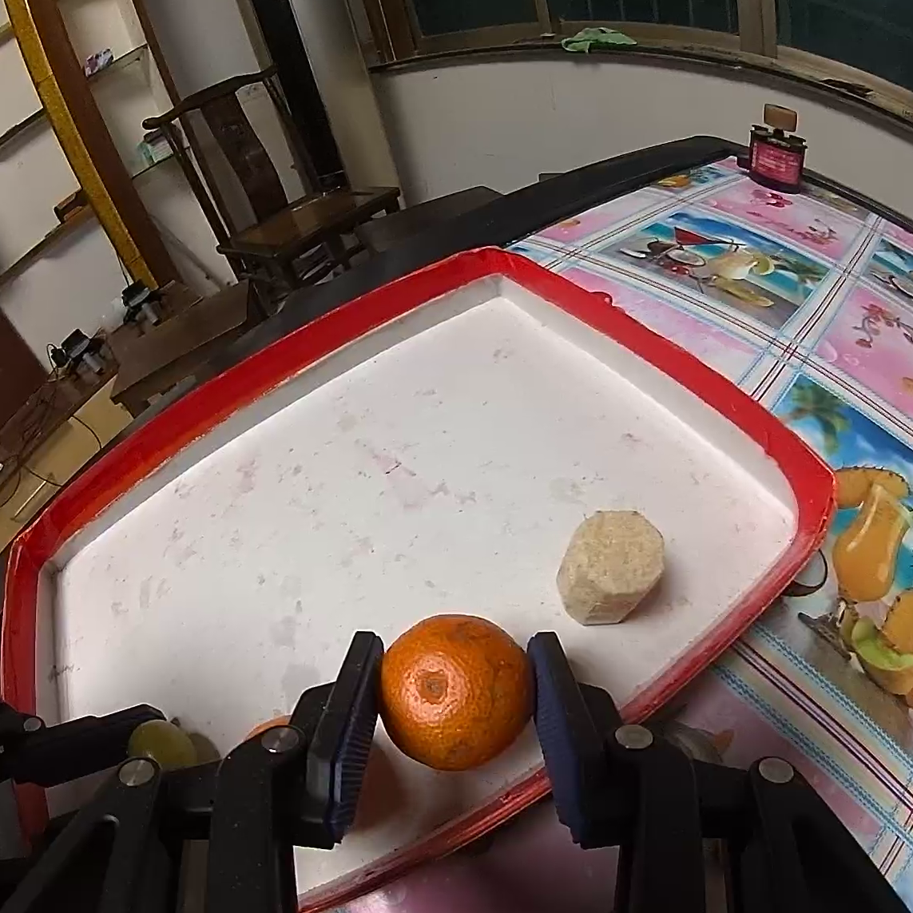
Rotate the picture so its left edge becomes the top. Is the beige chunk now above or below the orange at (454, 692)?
below
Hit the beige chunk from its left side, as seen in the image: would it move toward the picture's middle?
no
